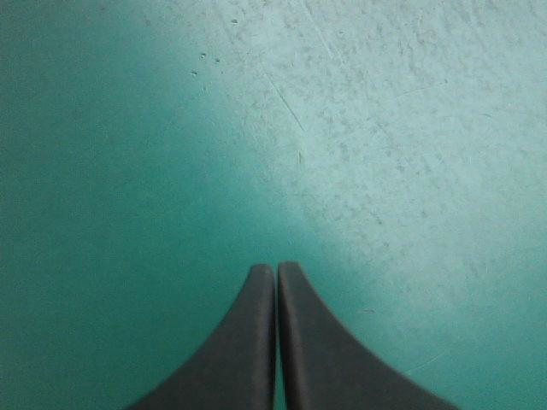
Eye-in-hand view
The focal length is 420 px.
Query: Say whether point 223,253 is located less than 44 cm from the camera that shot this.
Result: yes
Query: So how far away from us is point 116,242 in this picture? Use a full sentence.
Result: The range from the camera to point 116,242 is 26.0 cm.
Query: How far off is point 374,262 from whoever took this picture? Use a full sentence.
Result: The z-distance from the camera to point 374,262 is 24.2 cm.
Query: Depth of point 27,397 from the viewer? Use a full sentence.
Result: The camera is separated from point 27,397 by 25.5 cm.
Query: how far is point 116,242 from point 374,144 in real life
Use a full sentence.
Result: The distance from point 374,144 to point 116,242 is 16.7 cm.
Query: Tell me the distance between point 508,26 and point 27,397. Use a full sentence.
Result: A string stretched from point 508,26 to point 27,397 would measure 35.9 cm.
